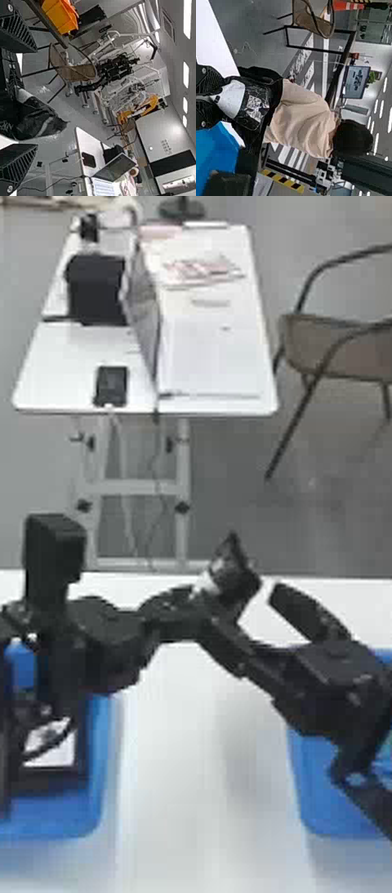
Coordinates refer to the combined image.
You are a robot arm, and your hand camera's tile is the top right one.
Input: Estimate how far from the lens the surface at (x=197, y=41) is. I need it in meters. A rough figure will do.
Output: 0.40
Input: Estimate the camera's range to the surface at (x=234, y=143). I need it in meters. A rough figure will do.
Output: 0.52
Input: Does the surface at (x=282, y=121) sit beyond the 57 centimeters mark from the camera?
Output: yes
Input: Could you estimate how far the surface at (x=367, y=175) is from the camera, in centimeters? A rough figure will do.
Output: 177
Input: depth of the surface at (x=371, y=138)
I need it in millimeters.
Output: 1066
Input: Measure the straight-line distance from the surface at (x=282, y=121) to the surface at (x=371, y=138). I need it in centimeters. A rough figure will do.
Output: 53
